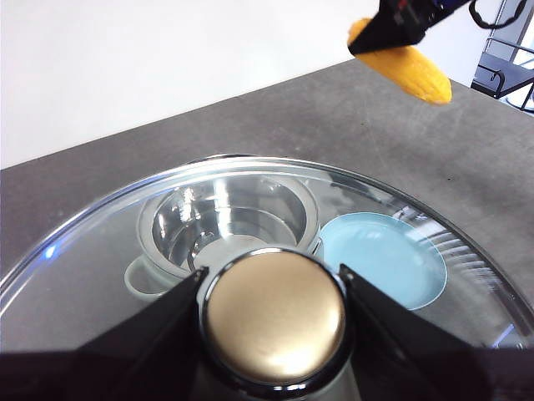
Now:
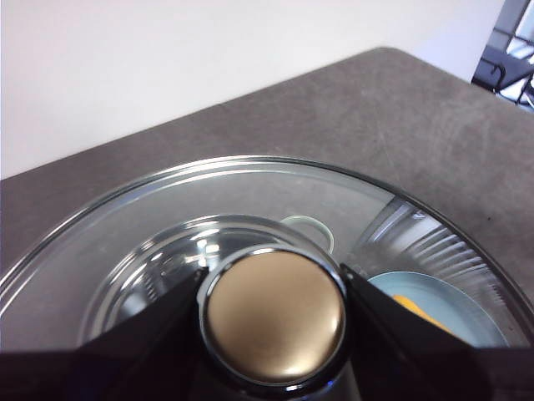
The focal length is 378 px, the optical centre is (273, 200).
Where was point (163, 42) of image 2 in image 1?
[191, 44]
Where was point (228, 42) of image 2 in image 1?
[242, 45]
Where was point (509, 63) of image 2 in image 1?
[509, 70]
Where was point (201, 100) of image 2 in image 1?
[220, 93]
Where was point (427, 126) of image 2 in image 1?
[408, 112]
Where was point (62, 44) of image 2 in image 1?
[116, 44]
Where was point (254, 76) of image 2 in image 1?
[264, 74]
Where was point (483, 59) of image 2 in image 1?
[481, 66]
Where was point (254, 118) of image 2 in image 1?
[264, 106]
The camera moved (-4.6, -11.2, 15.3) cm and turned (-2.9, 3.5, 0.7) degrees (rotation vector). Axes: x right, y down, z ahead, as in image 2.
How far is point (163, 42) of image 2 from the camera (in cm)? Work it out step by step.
Same point in image 1: (191, 44)
Lens distortion: small
With the camera's turn undone = (191, 44) rotated by (2.9, -3.5, -0.7) degrees = (162, 20)
Shift in y = 20 - 42 = -22 px
Pixels from centre = 20 - 200 = -180 px
Depth = (focal length · move down - pixels from centre · move ahead) / shift = (378 · (-11.2) - (-180) · 15.3) / (-22) = (-4233.6 - (-2754)) / (-22) = -1479.6 / (-22) = 67.3 cm
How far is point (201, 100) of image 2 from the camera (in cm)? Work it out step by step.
Same point in image 1: (220, 93)
Lens distortion: small
With the camera's turn undone = (220, 93) rotated by (2.9, -3.5, -0.7) degrees = (194, 72)
Shift in y = 72 - 100 = -28 px
Pixels from centre = 72 - 200 = -128 px
Depth = (focal length · move down - pixels from centre · move ahead) / shift = (378 · (-11.2) - (-128) · 15.3) / (-28) = (-4233.6 - (-1958.4)) / (-28) = -2275.2 / (-28) = 81.3 cm
